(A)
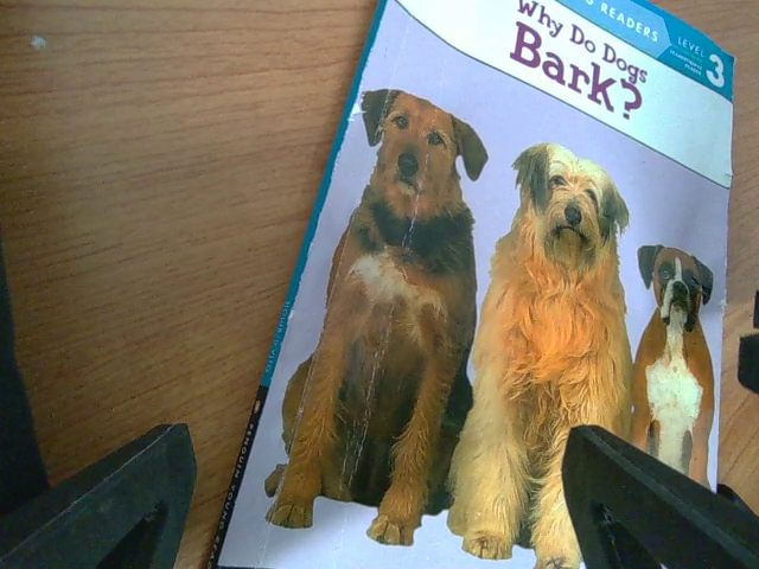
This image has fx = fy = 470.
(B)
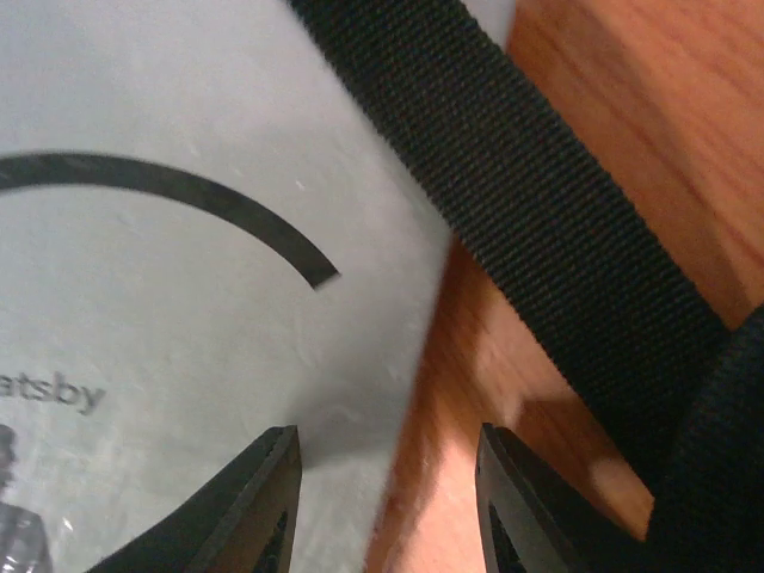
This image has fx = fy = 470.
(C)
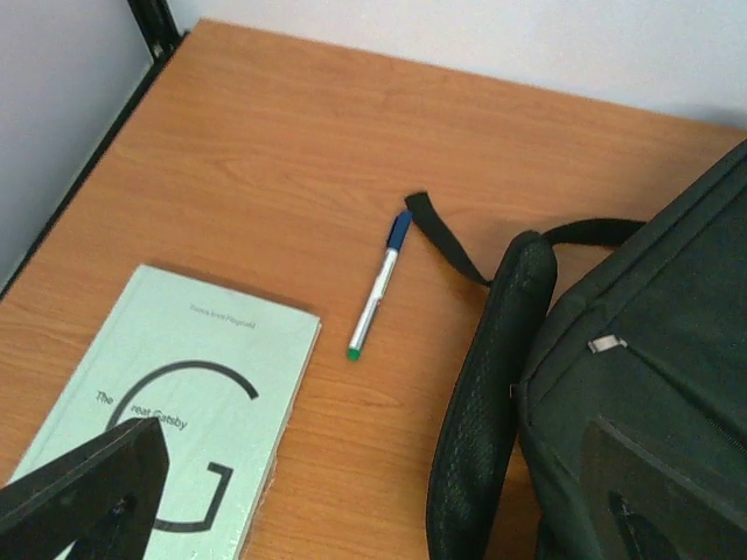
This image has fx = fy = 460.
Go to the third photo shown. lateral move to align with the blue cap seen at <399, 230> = 2.3 cm to the right
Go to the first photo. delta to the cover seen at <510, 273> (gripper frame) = 3.9 cm to the right, then 1.7 cm up, then 5.6 cm forward
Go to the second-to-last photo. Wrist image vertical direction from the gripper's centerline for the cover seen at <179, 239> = up
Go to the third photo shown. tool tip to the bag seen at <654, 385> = 27.0 cm
